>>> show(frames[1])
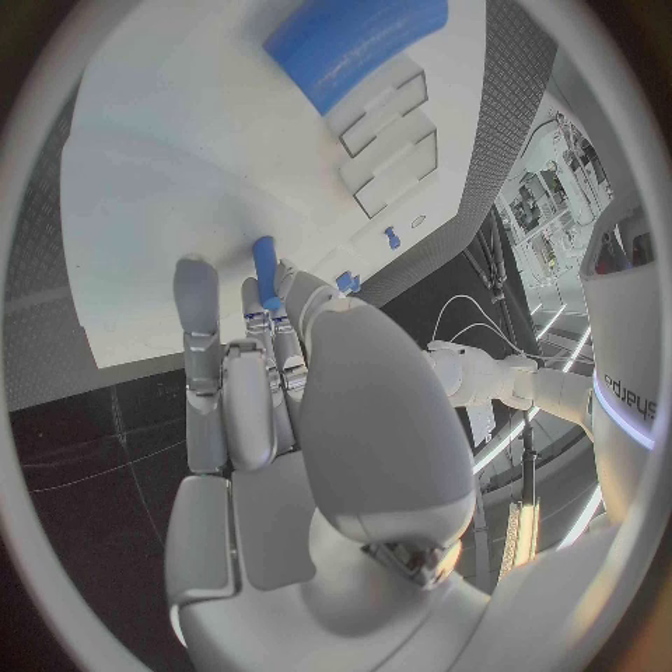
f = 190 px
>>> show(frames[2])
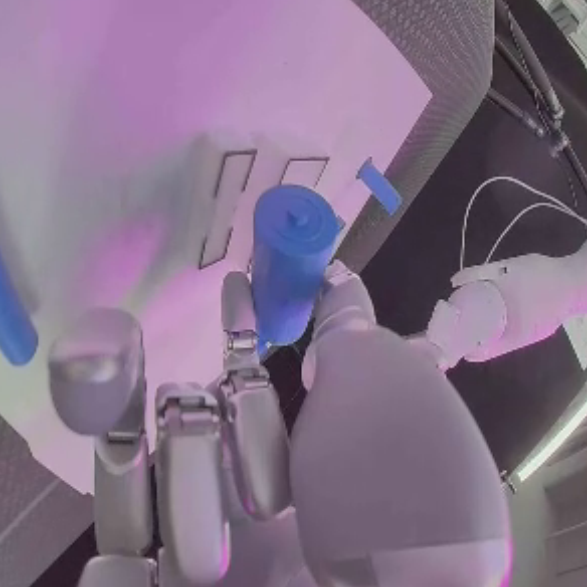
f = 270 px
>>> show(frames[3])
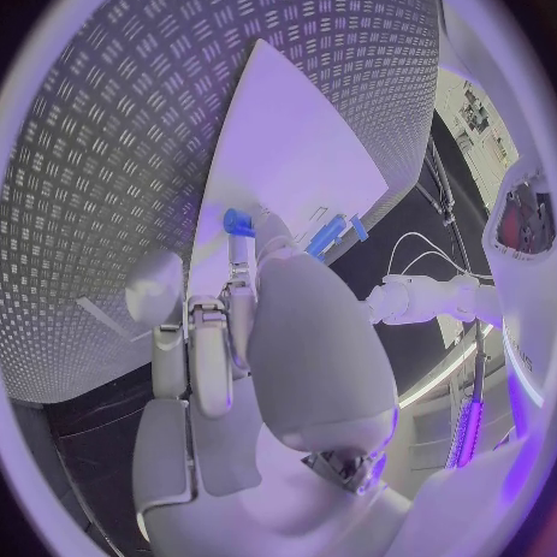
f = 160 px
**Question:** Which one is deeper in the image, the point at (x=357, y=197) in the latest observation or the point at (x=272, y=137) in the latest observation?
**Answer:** point at (x=357, y=197) in the latest observation

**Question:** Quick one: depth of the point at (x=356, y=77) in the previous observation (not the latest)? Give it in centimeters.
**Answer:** 14.9

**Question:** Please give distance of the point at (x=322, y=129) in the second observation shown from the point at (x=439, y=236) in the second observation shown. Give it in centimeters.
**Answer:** 68.0

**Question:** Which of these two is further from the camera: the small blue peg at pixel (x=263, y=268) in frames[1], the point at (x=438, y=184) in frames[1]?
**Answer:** point at (x=438, y=184) in frames[1]

